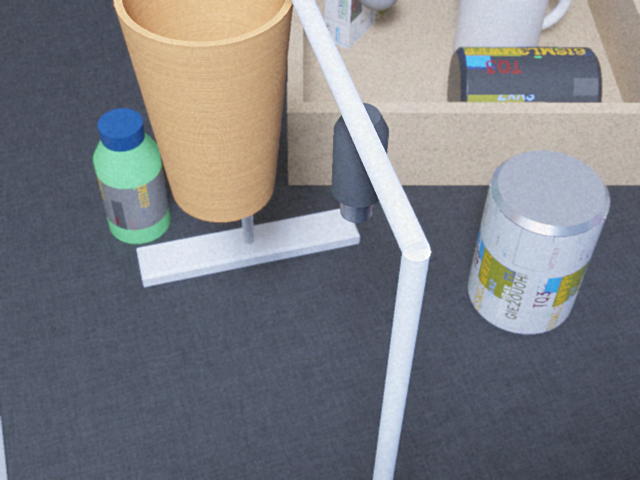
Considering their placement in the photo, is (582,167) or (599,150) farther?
(599,150)

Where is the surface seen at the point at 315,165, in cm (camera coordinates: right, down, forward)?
(-0.3, -5.8, 69.5)

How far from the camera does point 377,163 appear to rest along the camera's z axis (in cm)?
26.7

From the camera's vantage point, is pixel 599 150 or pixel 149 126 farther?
pixel 149 126

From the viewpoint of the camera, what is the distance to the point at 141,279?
0.646m

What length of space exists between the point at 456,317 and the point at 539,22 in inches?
11.44

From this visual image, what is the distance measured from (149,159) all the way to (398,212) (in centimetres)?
39.6

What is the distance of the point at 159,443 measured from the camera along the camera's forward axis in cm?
56.1

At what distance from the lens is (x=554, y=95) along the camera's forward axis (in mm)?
690

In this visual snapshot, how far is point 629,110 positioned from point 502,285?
0.181 metres

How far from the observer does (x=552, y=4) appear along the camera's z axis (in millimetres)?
872

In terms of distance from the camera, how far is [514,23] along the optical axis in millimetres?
751

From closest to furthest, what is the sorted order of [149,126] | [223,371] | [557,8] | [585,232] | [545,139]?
[585,232] → [223,371] → [545,139] → [149,126] → [557,8]

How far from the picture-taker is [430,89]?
2.577 feet

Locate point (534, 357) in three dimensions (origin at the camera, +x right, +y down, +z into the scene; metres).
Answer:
(0.145, 0.079, 0.607)

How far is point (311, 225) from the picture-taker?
66.6 cm

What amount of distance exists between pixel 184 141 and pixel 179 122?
1.2cm

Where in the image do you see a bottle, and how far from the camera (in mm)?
(131, 178), 618 mm
